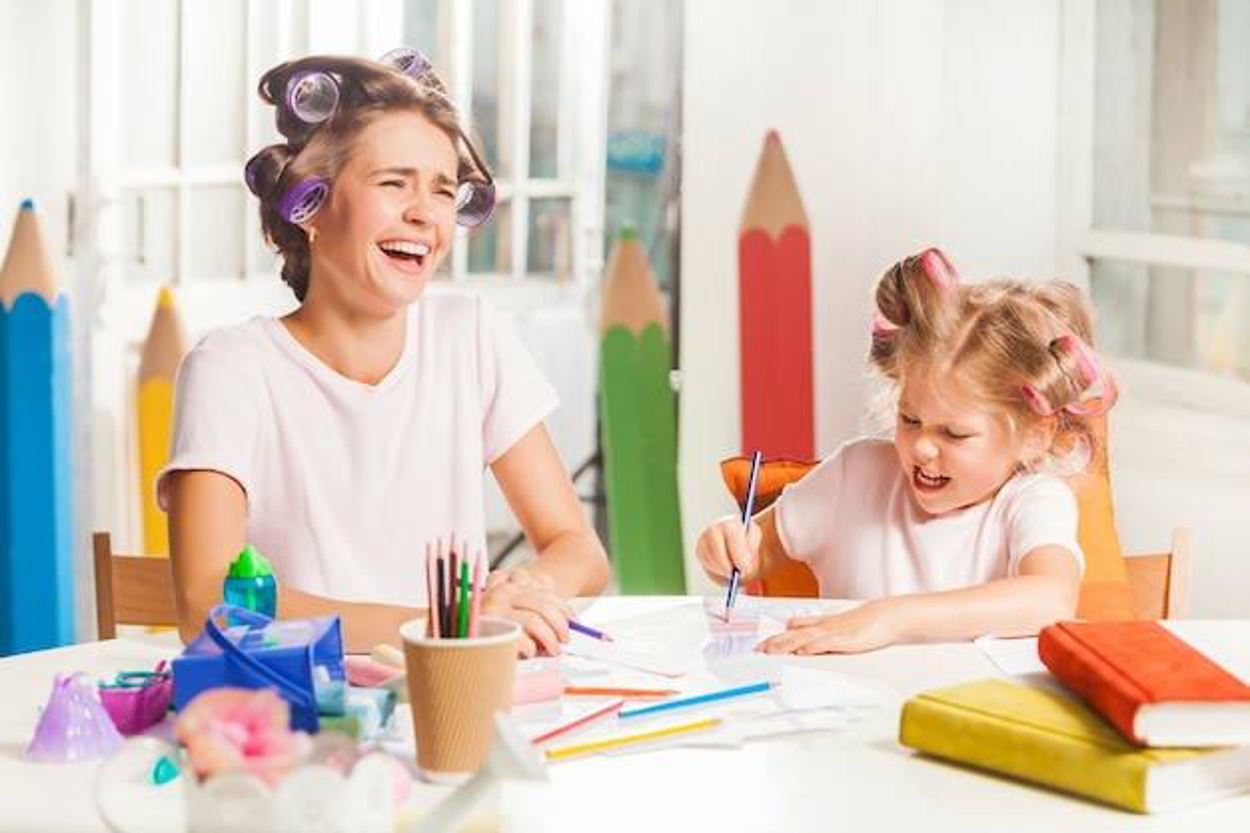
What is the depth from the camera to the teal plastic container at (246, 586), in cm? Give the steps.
Edges: (250, 544), (250, 611)
Real size parallel to the image plane ≈ 5.6 cm
Size in pixels = 611 − 544 = 67 px
Focal length ≈ 1780 px
Distance from the camera = focal length × real size / size in pixels = 1780 × 5.6 / 67 = 148.8 cm
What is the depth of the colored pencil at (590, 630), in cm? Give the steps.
Edges: (567, 623), (612, 640)
Real size parallel to the image plane ≈ 4.2 cm
Size in pixels = √((612 − 567)² + (640 − 623)²) = 48 px
Distance from the camera = focal length × real size / size in pixels = 1780 × 4.2 / 48 = 155.8 cm
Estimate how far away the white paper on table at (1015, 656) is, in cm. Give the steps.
Edges: (974, 646), (1038, 646)
Real size parallel to the image plane ≈ 5.5 cm
Size in pixels = 1038 − 974 = 64 px
Distance from the camera = focal length × real size / size in pixels = 1780 × 5.5 / 64 = 153.0 cm
